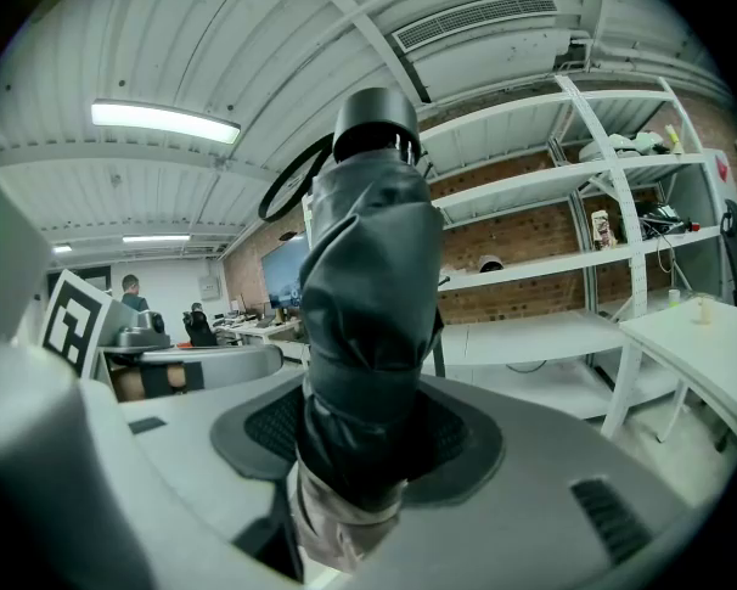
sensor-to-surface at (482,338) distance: 1062 mm
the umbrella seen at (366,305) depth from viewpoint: 63 mm
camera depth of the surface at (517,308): 1225 mm
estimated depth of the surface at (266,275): 2201 mm
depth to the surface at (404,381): 72 mm
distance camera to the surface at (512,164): 1025 mm
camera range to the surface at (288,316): 2630 mm
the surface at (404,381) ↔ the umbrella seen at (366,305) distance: 36 mm
